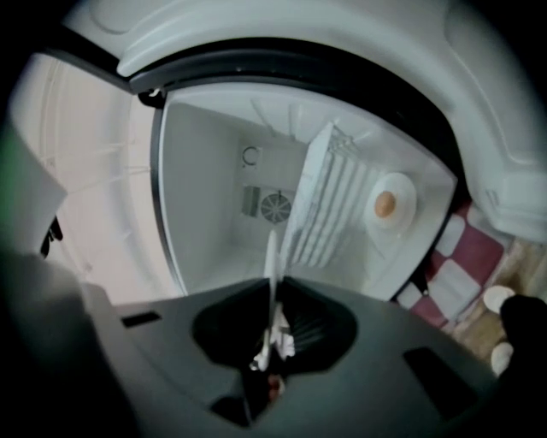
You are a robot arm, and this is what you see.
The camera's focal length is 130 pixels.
In camera coordinates, the spot at pixel (177, 198) has a depth of 17 centimetres.
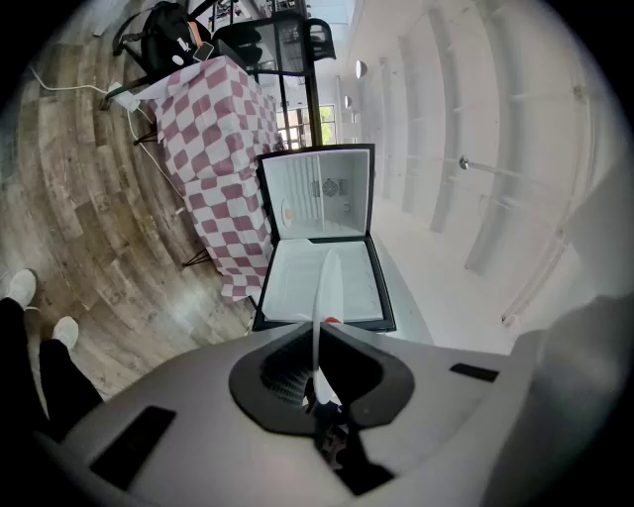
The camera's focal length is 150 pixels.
In camera coordinates, the spot at pixel (370, 150) has a depth of 48 centimetres.
